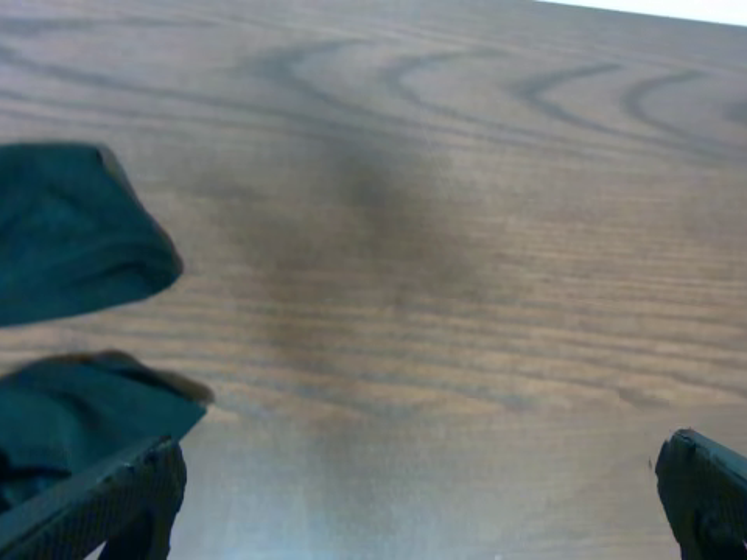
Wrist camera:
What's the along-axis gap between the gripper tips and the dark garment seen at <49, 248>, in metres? 0.189 metres.
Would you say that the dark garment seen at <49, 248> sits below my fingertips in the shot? No.
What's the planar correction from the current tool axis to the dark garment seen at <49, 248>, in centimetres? 21.1 centimetres left, 3.5 centimetres down.
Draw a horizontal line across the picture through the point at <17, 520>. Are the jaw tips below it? No.
